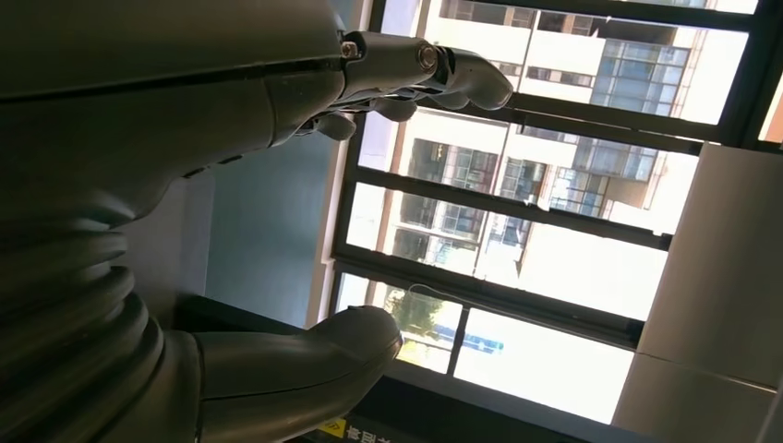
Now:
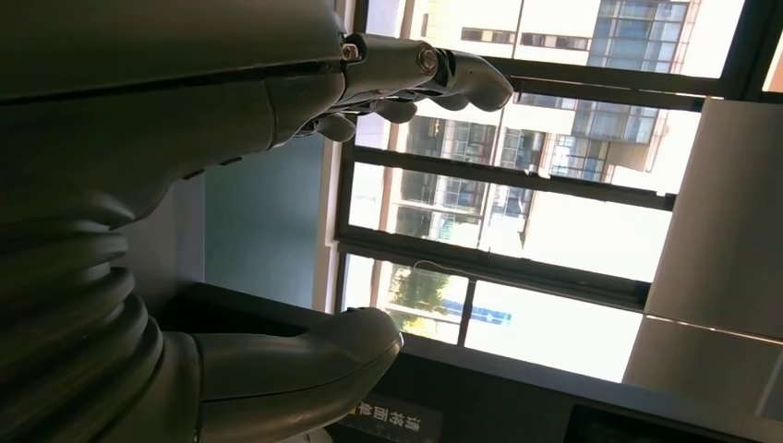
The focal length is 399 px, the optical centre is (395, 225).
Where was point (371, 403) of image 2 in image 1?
[360, 427]
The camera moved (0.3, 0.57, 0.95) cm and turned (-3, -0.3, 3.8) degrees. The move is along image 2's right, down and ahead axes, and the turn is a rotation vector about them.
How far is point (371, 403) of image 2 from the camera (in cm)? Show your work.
In image 1: (360, 427)
Lens distortion: small
Without the rotation = (360, 427) rotated by (3, 0.3, -3.8) degrees = (375, 403)
Disparity in x = 375 - 371 = 4 px, too small to triangulate
Depth ~ 42.6 cm
